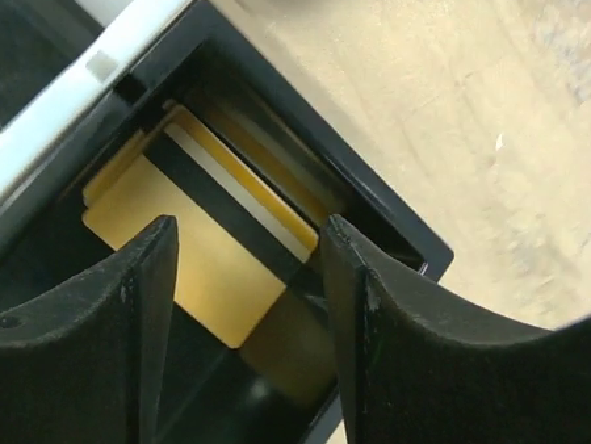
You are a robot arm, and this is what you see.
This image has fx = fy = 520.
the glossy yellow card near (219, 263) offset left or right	1.3 cm to the left
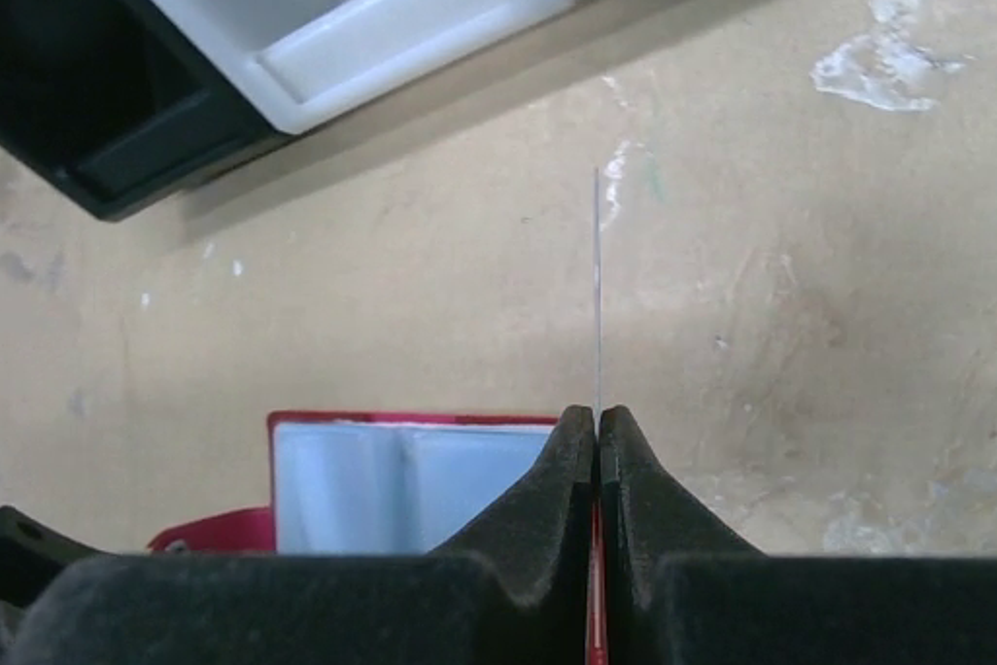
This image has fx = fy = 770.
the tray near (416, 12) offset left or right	5.5 cm to the left
